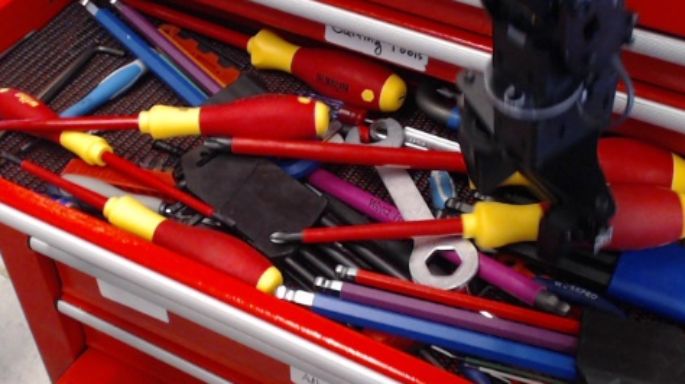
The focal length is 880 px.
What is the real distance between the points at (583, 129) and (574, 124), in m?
0.010
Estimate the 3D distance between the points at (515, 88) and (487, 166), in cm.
9.6
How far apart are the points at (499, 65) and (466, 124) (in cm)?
7.7
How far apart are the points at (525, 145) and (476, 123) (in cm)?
5.4
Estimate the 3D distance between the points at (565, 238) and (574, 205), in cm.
2.1
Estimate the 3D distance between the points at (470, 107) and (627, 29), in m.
0.098
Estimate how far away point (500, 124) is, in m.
0.388
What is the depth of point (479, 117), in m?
0.411
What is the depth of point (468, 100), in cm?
41.7
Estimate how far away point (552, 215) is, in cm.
40.0
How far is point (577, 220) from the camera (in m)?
0.390
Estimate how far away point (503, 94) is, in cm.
36.1
